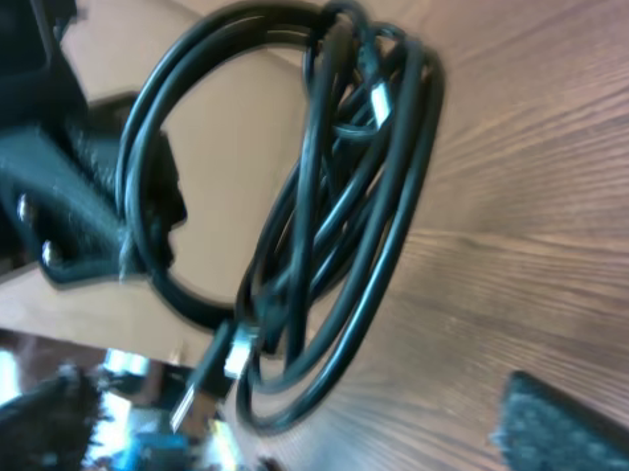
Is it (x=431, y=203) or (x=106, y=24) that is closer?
(x=431, y=203)

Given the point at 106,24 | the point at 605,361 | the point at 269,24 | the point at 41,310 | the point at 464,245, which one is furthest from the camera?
the point at 106,24

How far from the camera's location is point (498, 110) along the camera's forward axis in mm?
429

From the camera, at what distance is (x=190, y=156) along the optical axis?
0.988 metres

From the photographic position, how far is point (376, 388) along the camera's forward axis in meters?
0.468

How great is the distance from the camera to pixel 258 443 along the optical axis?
69.1cm

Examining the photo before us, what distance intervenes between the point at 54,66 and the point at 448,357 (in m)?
0.364

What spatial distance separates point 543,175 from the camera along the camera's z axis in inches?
14.06

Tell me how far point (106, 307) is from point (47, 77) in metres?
0.842

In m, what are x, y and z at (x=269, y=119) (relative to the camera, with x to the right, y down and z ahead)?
(-0.112, -0.287, 1.064)

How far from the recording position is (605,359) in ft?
0.899

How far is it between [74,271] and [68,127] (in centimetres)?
5.6

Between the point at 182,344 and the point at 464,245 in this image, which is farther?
the point at 182,344

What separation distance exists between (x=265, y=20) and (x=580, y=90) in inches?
12.76

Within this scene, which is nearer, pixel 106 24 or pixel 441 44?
pixel 441 44

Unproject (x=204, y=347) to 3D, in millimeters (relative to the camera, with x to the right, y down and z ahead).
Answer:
(-253, 258, 985)

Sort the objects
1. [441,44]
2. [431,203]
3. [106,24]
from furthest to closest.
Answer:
[106,24], [441,44], [431,203]

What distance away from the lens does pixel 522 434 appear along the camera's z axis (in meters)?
0.087

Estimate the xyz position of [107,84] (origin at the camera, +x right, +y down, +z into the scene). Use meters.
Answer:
(-0.450, -0.330, 0.922)

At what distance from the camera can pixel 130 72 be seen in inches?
36.95

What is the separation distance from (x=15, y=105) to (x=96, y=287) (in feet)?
2.721

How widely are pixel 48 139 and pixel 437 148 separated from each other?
42.7cm

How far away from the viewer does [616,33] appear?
33.6 cm
